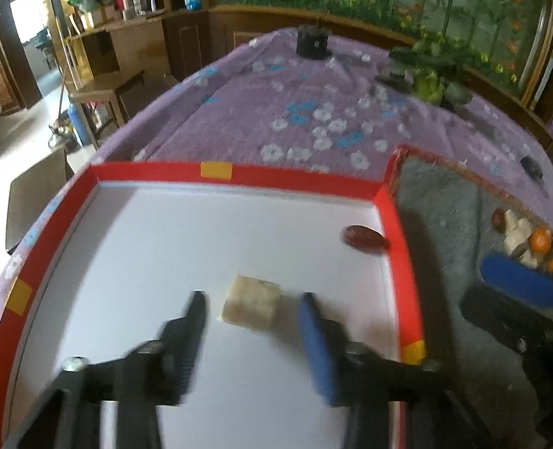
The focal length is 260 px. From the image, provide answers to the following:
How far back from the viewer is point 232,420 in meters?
0.105

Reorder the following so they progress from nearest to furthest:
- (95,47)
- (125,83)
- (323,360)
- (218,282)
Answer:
(323,360)
(218,282)
(125,83)
(95,47)

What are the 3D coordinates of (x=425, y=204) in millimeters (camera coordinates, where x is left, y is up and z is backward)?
(-143, 20, -220)

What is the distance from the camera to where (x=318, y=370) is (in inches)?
2.99

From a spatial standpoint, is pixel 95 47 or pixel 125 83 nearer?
pixel 125 83

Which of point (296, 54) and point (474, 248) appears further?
point (296, 54)

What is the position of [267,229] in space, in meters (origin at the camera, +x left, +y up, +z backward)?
(0.006, -0.004, -0.186)

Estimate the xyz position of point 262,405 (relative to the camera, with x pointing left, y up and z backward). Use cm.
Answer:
(0.5, -9.5, -11.3)

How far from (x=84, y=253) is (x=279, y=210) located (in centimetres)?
15.6

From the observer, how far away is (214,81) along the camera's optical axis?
329mm

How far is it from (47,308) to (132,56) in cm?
160.0

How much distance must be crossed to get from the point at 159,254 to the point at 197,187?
0.066 m

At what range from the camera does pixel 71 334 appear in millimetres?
120

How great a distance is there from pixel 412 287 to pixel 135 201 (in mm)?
213

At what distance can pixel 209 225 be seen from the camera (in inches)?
7.27

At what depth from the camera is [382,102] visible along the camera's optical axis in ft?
1.133

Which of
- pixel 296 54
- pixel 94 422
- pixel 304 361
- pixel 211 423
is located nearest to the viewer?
pixel 94 422

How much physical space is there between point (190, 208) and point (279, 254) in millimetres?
78

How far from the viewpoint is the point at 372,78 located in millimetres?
401

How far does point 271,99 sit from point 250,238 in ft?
0.723

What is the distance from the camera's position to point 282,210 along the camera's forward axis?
0.198 meters

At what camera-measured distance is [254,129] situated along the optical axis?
0.890 feet

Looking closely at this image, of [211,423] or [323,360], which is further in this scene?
[211,423]
